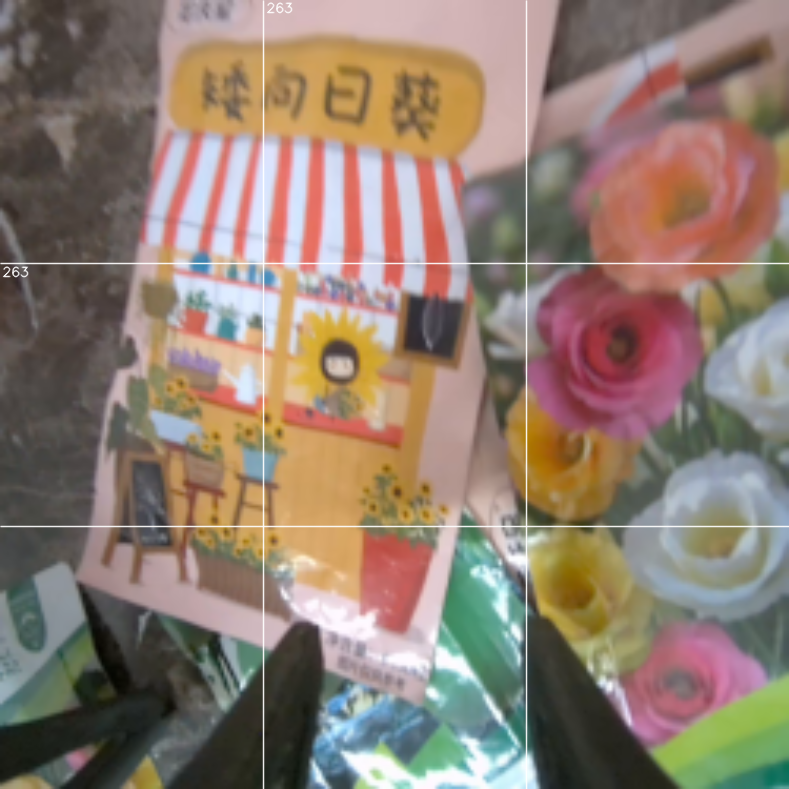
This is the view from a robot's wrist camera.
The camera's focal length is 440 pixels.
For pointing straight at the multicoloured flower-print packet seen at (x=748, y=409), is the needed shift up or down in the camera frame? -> Up, toward the multicoloured flower-print packet seen at (x=748, y=409).
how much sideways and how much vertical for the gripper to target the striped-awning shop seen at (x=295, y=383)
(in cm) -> Roughly 3.5 centimeters left and 3.5 centimeters up.
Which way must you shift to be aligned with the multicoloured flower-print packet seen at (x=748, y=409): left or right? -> Should be right.
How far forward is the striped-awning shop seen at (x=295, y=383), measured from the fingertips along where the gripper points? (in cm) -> 4.7 centimeters along the approach axis.
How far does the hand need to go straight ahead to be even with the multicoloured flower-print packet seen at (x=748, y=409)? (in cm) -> About 1.8 centimeters, forward only.
